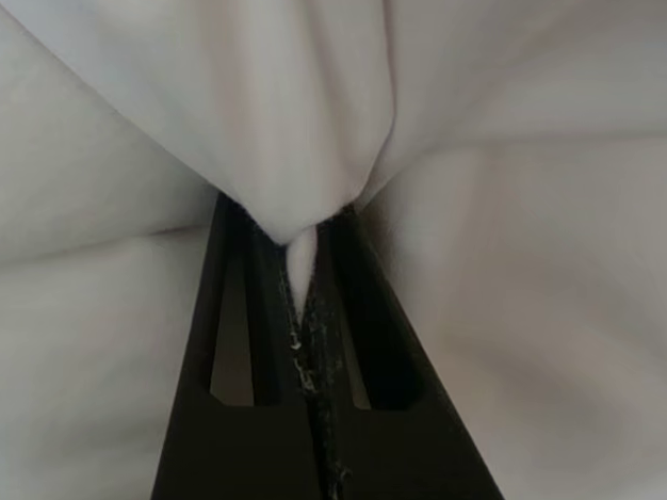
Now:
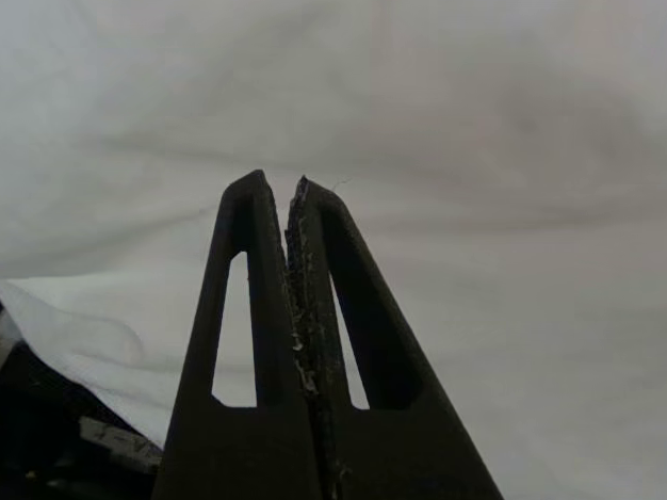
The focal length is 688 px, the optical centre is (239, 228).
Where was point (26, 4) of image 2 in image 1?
out of view
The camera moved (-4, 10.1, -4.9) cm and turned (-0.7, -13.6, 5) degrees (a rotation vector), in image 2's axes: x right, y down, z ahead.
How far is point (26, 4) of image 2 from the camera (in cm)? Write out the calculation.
Match in image 1: out of view, so can't triangulate
Estimated depth: about 21.0 cm
